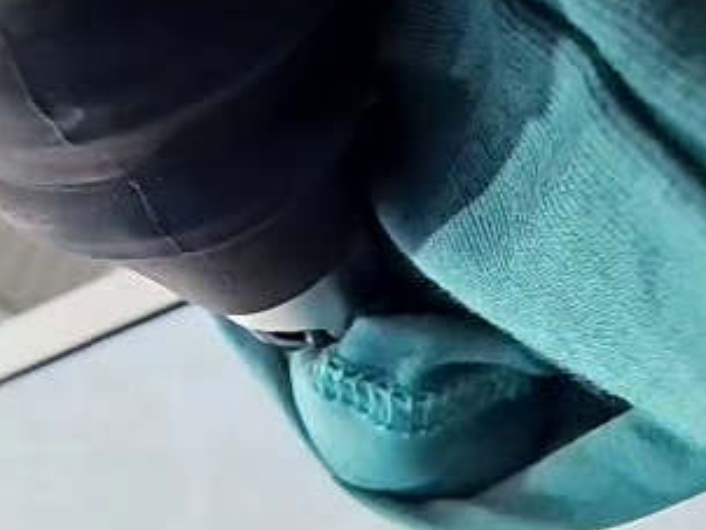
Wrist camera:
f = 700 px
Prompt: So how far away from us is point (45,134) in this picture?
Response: 6.5 cm

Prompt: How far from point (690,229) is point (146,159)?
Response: 5.0 cm

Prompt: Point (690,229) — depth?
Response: 6.0 cm

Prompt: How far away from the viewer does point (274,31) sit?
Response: 6.6 cm

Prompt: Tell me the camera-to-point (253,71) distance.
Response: 6.7 cm

